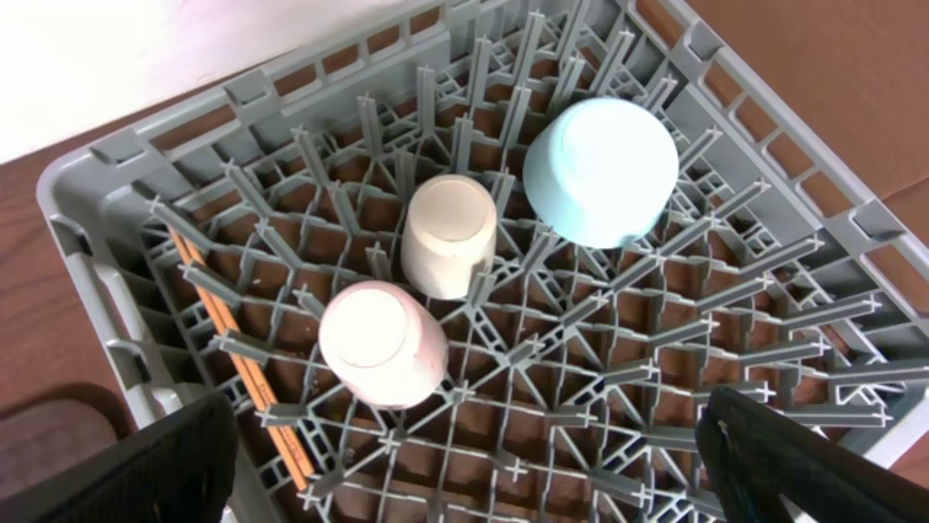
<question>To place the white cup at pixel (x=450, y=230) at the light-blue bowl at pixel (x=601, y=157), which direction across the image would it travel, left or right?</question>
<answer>Right</answer>
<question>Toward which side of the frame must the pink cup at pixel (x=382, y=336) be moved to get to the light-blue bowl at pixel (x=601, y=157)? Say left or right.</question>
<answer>Right</answer>
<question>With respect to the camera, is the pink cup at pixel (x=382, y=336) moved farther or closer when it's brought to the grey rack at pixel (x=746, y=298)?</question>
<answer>Farther</answer>
